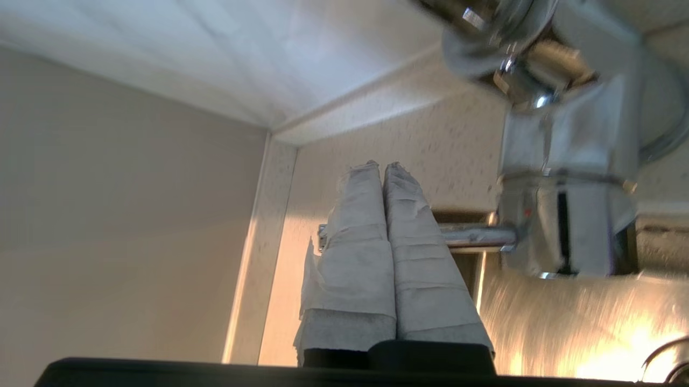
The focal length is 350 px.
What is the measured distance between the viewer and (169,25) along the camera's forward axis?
0.259 m

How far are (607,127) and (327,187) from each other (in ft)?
0.998

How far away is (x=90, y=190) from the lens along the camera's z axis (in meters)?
0.383

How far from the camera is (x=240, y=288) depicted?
18.33 inches

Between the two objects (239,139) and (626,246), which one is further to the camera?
(239,139)

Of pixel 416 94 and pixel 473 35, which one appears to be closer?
pixel 473 35

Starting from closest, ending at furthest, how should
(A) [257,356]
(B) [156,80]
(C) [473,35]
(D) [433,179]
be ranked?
(C) [473,35], (D) [433,179], (B) [156,80], (A) [257,356]

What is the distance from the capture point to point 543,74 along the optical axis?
0.112m

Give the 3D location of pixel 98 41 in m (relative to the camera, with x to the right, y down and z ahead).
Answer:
(-0.220, -0.135, 0.305)

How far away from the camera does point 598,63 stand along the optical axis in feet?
0.362

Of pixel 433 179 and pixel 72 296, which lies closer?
pixel 433 179

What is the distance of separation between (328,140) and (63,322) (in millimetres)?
353

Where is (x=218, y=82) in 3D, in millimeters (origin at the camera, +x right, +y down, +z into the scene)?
(-130, -112, 350)

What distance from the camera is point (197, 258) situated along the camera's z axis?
0.445 m

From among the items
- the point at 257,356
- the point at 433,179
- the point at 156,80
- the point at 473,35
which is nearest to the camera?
the point at 473,35

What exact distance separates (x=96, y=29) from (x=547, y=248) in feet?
1.171

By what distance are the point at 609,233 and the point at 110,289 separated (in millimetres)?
467

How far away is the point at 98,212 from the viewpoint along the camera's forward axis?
388 mm

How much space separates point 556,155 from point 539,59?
0.110ft

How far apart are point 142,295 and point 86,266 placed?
0.224 feet

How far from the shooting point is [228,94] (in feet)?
1.247

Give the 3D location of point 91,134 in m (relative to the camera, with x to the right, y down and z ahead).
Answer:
(-0.284, -0.066, 0.382)

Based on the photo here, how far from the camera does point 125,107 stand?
398mm
